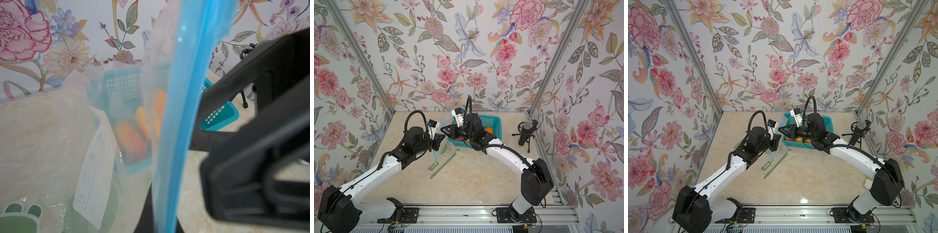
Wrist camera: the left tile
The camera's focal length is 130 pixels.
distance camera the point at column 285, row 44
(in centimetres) roughly 6.8cm
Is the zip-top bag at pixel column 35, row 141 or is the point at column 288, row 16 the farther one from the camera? the point at column 288, row 16
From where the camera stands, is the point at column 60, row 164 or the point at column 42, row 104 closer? the point at column 60, row 164
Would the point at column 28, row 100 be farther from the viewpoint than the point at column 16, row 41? yes
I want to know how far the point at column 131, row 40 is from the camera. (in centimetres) roughly 49.2cm
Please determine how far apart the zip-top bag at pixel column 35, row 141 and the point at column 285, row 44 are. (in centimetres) roughly 45.1cm
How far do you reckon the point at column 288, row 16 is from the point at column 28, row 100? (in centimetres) roughly 89.7cm
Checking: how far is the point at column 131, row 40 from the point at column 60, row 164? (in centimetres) roughly 43.5cm
